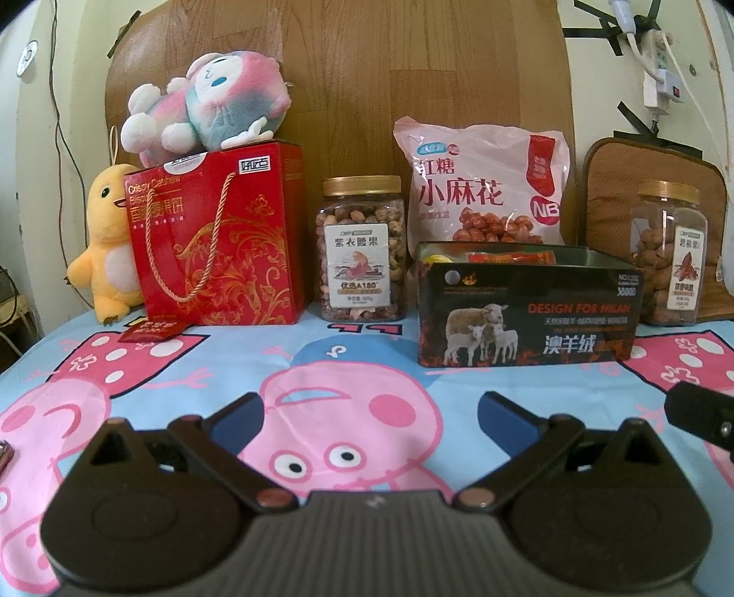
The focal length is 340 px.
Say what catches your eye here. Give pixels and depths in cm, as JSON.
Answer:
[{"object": "gold-lidded nut jar", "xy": [363, 251], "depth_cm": 32.9}, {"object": "yellow plush duck", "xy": [108, 249], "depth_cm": 33.9}, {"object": "dark open box", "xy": [527, 311], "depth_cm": 23.8}, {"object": "red gift bag", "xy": [214, 238], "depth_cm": 29.4}, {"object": "small red packet", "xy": [150, 331], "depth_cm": 32.4}, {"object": "pink plush", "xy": [210, 111], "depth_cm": 28.3}]

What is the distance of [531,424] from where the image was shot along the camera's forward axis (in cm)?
9.6

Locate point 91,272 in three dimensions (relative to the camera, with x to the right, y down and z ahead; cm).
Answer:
(-38.8, -6.0, 34.4)

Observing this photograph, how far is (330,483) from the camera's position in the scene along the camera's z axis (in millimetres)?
157

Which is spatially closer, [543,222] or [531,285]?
[531,285]

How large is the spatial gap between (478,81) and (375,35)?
15.0 cm

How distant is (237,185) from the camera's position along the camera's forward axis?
30.2cm

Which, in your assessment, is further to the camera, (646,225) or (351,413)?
(646,225)

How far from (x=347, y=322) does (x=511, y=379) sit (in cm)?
18.4

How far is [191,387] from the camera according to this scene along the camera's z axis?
0.237 metres

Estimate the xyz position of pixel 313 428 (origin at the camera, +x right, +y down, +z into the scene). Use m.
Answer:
(-0.038, 0.068, 0.198)

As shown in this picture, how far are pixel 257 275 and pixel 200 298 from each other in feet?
0.254

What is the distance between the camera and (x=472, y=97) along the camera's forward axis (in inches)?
14.35

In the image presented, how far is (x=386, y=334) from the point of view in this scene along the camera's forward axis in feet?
1.056

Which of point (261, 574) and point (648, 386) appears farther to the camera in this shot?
point (648, 386)

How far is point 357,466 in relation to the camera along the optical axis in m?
0.168

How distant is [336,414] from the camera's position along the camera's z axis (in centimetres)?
21.0

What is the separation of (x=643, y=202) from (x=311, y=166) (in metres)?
0.426
